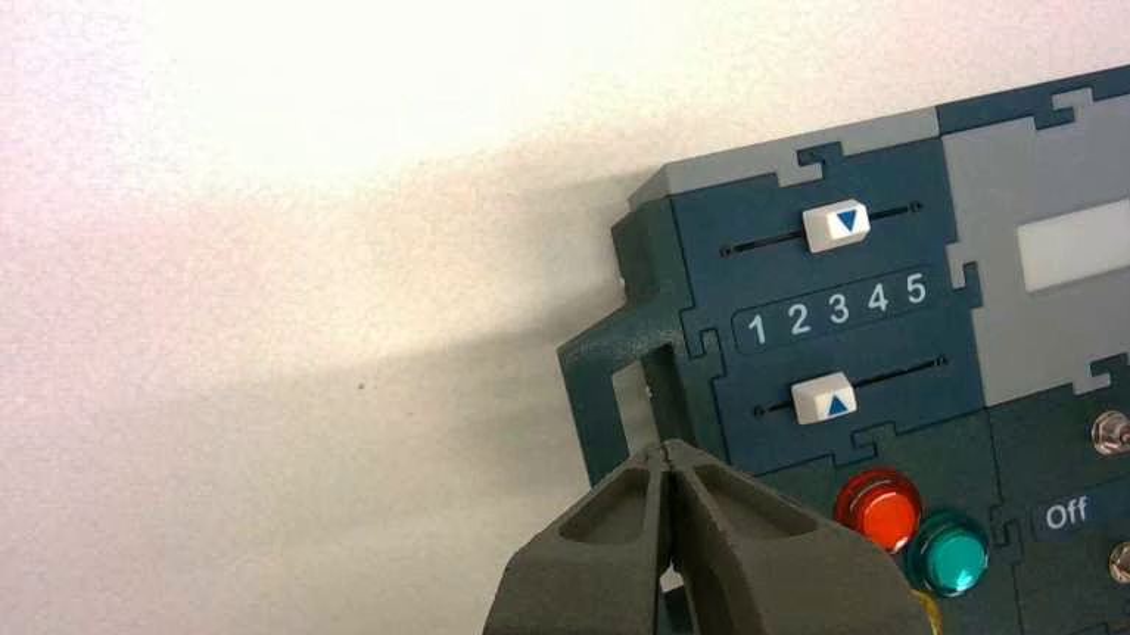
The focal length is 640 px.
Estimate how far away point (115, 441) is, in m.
0.272
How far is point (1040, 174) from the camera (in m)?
0.232
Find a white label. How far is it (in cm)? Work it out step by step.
Position in the image: (1079, 245)
Endpoints: (1070, 212), (1087, 277)
Size in the image = √((1087 − 1070)² + (277 − 212)²) = 67 px
True size ≈ 2.6 cm
Depth = focal length × true size ÷ size in the image = 640 × 2.6 ÷ 67 = 24.8 cm
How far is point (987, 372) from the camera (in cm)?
23.6
